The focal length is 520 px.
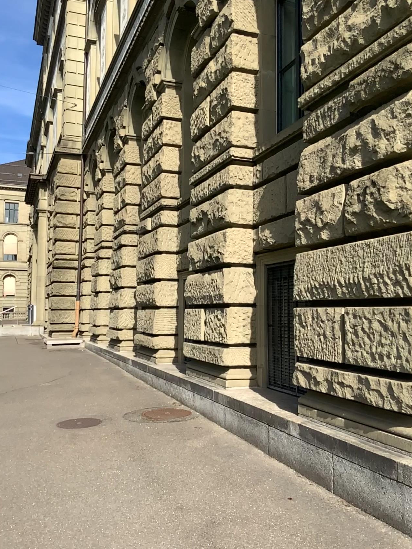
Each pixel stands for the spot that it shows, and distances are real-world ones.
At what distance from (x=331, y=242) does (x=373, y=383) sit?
1.20m

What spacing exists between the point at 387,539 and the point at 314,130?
131 inches

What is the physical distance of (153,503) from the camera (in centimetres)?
375

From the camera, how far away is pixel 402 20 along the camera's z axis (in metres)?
3.75

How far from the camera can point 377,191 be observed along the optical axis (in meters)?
3.78

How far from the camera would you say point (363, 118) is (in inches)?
160

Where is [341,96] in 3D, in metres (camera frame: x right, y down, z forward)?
(1.15, -1.51, 4.39)

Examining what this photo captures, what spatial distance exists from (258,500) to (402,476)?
3.40 feet

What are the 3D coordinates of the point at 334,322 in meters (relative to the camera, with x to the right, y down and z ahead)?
(1.04, 0.39, 4.22)

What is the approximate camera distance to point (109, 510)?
3.63 meters

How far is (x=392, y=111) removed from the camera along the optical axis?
3755mm

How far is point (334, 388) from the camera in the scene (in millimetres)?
4245

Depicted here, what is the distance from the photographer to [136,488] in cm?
397

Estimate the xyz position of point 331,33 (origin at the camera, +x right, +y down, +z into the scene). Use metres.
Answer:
(1.12, -2.16, 4.62)

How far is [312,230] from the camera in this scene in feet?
15.1

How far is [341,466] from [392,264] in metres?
1.55

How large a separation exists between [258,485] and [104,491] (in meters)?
1.17
